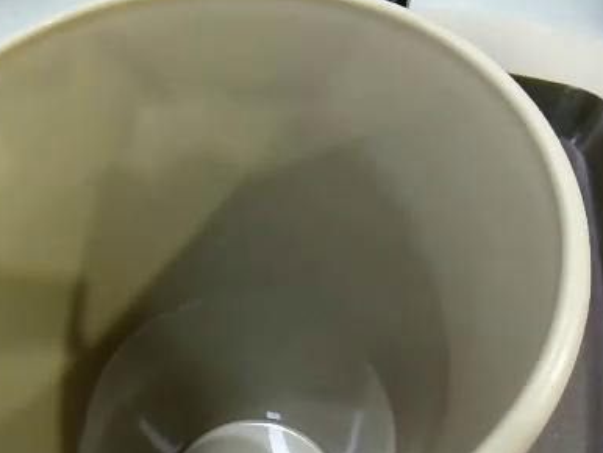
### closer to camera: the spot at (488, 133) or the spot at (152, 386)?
spot at (488, 133)

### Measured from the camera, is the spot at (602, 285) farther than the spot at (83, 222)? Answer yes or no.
yes

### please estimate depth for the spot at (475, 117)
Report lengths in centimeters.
9.5

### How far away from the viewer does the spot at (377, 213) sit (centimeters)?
12.6

